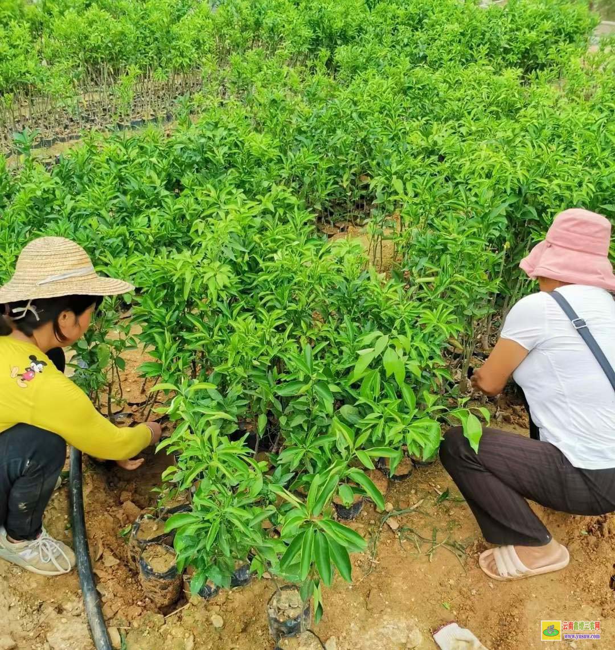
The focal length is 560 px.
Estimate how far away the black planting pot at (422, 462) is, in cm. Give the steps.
Endpoints: (411, 461), (436, 460)
Real size ≈ 13.4 cm
Size in the image = √((436 - 411)² + (461 - 460)²) = 25 px
Distance from the camera = focal length · real size / size in the image = 560 · 13.4 / 25 = 300.2 cm
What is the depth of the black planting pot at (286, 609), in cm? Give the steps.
Endpoints: (287, 585), (287, 637)
Real size ≈ 20.5 cm
Size in the image = 637 - 585 = 52 px
Distance from the camera = focal length · real size / size in the image = 560 · 20.5 / 52 = 220.8 cm
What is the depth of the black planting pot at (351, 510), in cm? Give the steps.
Endpoints: (334, 507), (364, 501)
Real size ≈ 14.7 cm
Size in the image = √((364 - 334)² + (507 - 501)²) = 31 px
Distance from the camera = focal length · real size / size in the image = 560 · 14.7 / 31 = 265.5 cm
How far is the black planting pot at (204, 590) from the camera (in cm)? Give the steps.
Endpoints: (184, 581), (219, 592)
Real size ≈ 15.3 cm
Size in the image = √((219 - 184)² + (592 - 581)²) = 37 px
Distance from the camera = focal length · real size / size in the image = 560 · 15.3 / 37 = 231.6 cm
